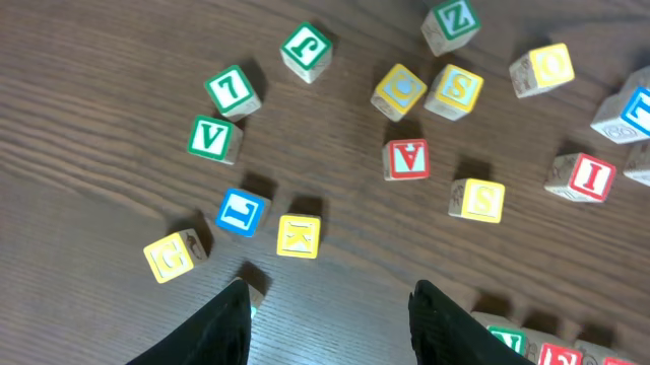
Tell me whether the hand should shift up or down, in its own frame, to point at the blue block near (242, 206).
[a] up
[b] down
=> b
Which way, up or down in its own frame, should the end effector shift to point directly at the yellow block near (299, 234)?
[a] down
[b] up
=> a
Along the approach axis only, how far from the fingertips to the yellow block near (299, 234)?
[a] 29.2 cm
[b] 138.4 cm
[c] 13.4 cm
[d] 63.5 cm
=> c
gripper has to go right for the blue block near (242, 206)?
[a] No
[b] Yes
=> a
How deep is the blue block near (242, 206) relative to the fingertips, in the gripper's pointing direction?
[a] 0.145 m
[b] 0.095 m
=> a
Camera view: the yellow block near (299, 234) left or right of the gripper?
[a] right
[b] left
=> b
